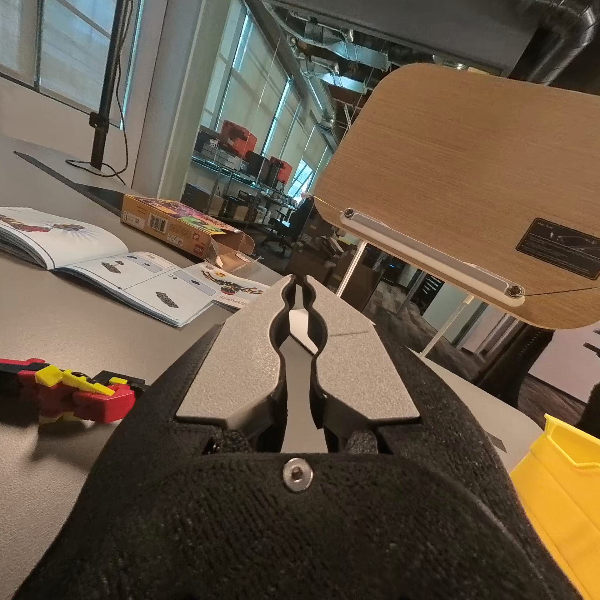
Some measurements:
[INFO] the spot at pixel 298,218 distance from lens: 404.3 centimetres
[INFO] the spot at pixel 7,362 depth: 13.2 centimetres
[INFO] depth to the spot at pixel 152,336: 22.1 centimetres
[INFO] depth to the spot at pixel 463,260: 27.9 centimetres
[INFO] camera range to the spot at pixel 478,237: 27.8 centimetres
